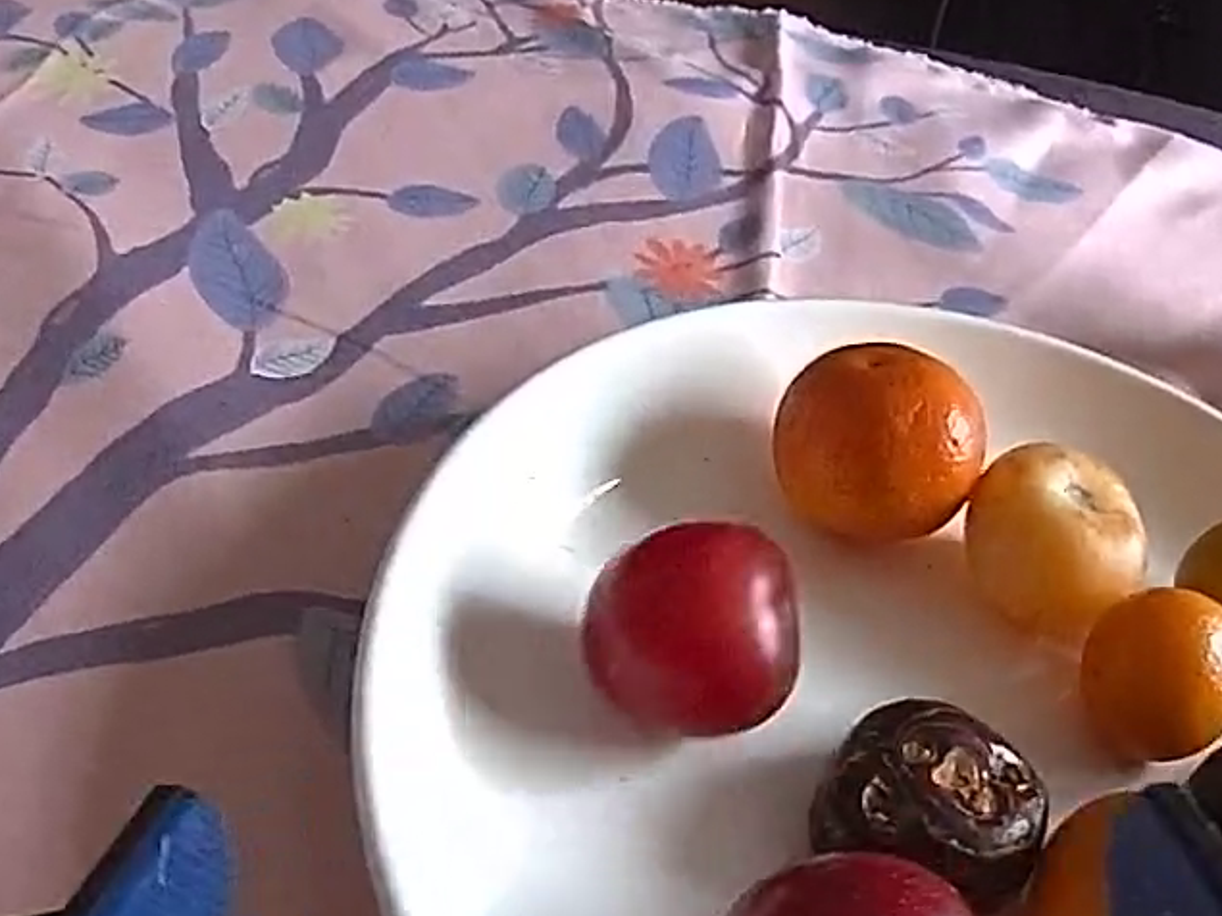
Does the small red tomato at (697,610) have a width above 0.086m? no
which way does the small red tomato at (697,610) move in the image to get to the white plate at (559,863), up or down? down
